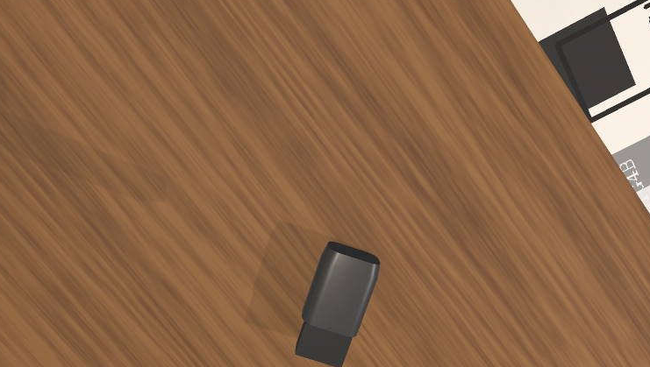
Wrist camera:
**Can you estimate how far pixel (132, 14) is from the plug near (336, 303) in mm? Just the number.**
146

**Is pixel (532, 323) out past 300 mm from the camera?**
No

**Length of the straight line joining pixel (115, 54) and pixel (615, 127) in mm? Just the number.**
213

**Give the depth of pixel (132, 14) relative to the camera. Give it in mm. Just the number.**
183

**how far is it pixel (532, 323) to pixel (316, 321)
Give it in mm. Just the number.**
101

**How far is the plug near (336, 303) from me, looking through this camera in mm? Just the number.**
182

